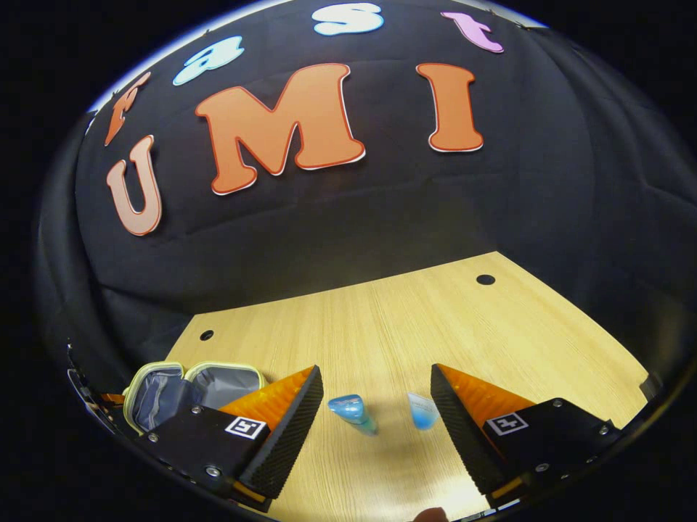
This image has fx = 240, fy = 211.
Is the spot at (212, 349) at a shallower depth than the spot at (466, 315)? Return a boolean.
false

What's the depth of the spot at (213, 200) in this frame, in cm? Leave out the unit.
48.2

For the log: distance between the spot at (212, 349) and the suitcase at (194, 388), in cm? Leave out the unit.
18.9

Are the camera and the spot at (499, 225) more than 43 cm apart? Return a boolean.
true

